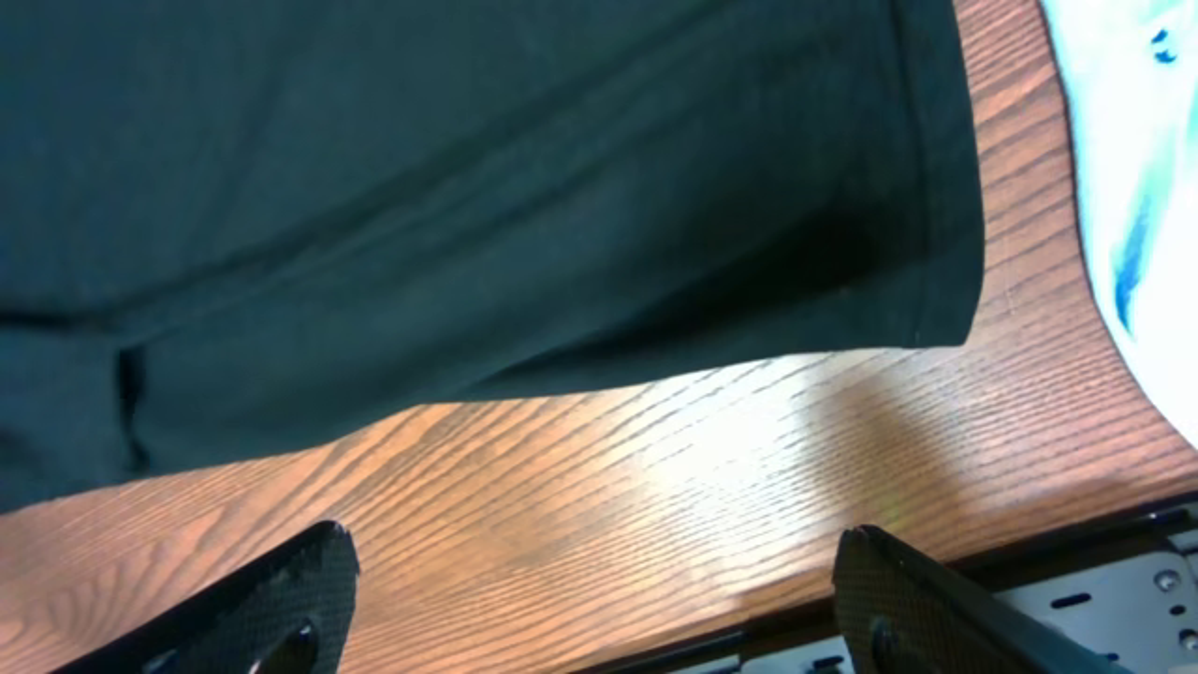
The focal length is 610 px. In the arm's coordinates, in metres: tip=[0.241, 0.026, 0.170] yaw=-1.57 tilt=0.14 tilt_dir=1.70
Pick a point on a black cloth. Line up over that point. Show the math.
Black cloth: at (367, 208)
Spot straight below the gripper: (655, 236)
Offset right in the picture ≈ -0.128 m
Offset up in the picture ≈ 0.006 m
Picture right, in the arm's axes = (cos(yaw), sin(yaw)) = (cos(-1.57), sin(-1.57)) = (0.001, -1.000)
Picture up, in the arm's axes = (-sin(yaw), cos(yaw)) = (1.000, 0.001)
Move = offset right × picture right + offset up × picture up = -0.128 × (0.001, -1.000) + 0.006 × (1.000, 0.001) = (0.006, 0.128) m
Target = tip + move = (0.241, 0.026) + (0.006, 0.128) = (0.247, 0.154) m
Distance to move = √(0.006² + 0.128²) = 0.128 m
Lined up already (within 0.02 m)? 0.128 ≥ 0.02, so no
